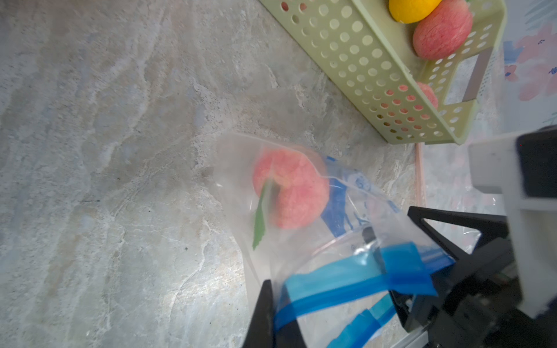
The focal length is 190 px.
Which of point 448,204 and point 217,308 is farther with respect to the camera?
point 448,204

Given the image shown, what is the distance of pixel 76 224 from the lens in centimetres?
15.0

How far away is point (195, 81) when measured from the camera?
0.594 feet

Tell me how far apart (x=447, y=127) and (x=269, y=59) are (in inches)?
8.14

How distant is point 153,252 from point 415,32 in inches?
16.69

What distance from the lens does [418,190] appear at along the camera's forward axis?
1.052 ft

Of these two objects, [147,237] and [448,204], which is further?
[448,204]

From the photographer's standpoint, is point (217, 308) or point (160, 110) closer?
point (160, 110)

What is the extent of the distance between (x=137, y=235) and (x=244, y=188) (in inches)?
3.94

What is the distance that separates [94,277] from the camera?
15.6cm

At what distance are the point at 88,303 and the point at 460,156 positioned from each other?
55.9 centimetres

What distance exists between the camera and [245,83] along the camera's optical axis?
20.0 cm

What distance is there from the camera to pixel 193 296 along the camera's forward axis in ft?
0.610

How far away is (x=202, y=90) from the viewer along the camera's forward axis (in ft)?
0.604

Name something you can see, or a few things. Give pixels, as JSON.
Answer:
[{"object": "zip-top bag", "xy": [300, 247]}]

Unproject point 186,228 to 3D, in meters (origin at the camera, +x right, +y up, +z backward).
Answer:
(-0.082, -0.045, -0.182)

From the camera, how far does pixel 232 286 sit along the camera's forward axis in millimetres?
201

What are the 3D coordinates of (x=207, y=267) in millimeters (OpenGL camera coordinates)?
(-66, -83, -190)
